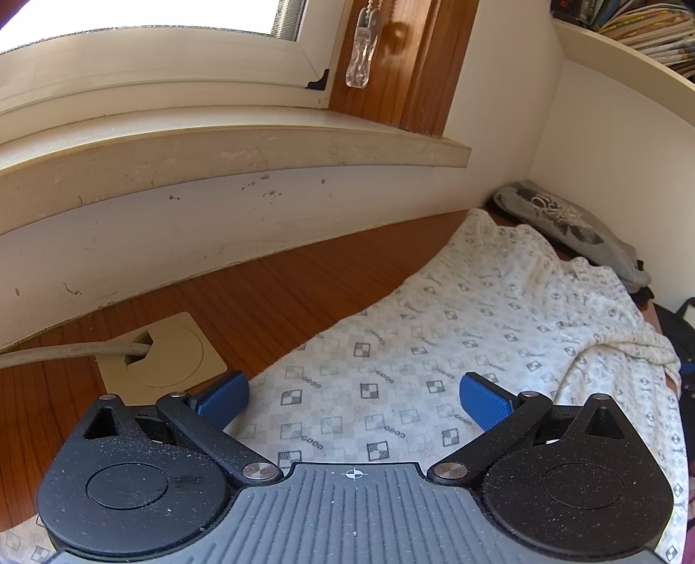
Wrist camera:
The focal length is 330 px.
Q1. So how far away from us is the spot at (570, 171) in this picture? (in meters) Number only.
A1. 0.660

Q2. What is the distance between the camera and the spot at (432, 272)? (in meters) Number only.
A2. 0.274

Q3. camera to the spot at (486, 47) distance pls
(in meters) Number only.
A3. 0.305

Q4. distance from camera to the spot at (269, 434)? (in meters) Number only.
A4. 0.124

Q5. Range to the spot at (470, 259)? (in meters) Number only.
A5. 0.317

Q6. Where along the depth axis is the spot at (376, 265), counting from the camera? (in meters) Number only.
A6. 0.280

